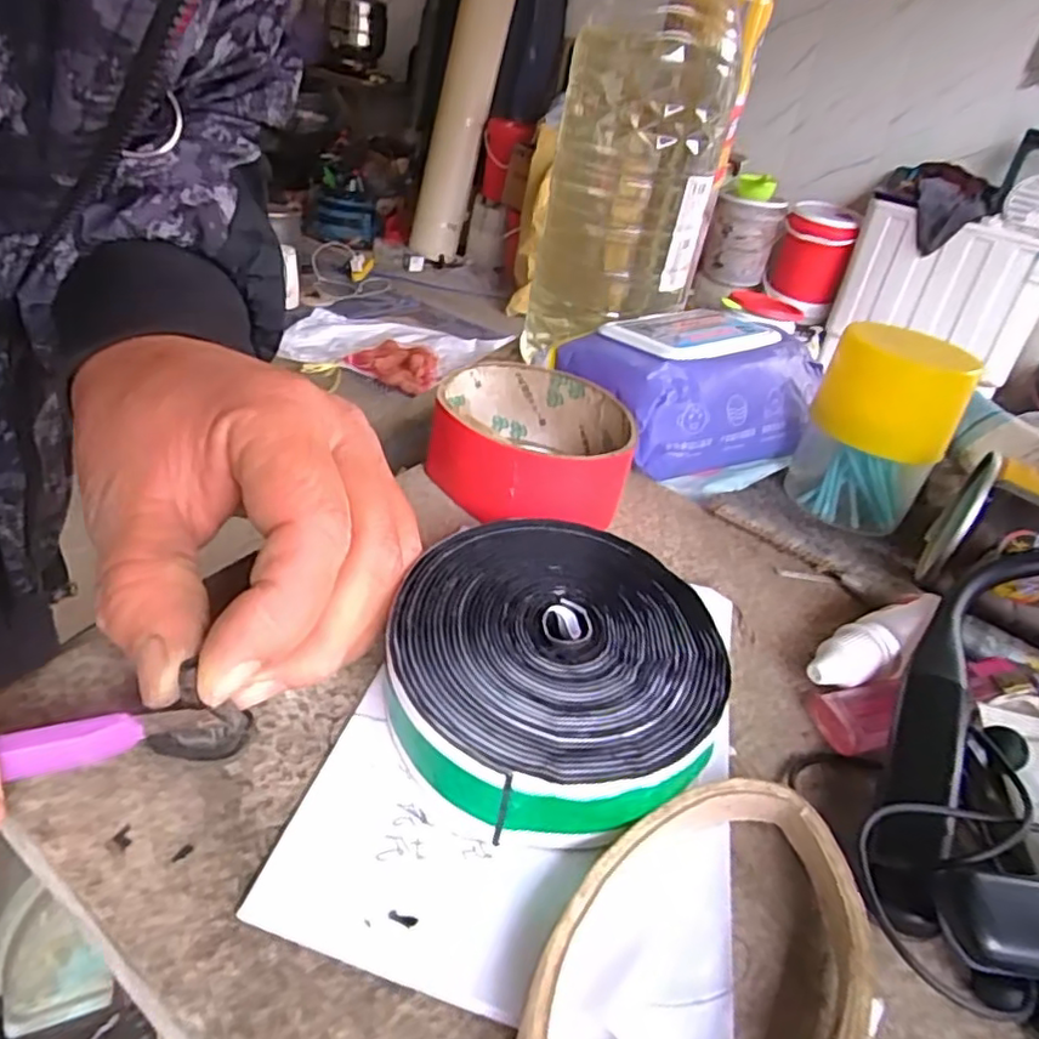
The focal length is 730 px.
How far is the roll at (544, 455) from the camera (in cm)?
30.4
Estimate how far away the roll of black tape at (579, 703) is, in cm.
21.1
